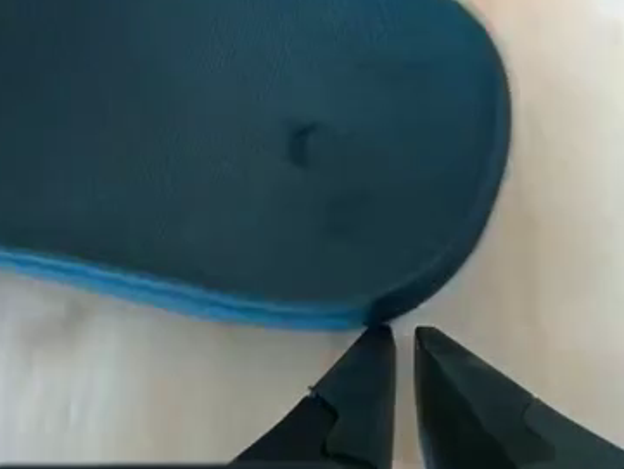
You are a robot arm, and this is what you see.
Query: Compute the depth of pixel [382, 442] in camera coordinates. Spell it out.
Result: six centimetres
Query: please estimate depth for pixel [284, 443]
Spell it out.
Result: six centimetres
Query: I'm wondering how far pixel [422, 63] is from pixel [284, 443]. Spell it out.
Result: ten centimetres
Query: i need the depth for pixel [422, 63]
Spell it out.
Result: thirteen centimetres
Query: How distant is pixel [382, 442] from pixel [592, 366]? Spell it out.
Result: eight centimetres
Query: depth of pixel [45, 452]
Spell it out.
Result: eleven centimetres
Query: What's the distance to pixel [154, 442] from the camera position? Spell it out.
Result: eleven centimetres
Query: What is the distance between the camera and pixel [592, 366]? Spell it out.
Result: twelve centimetres
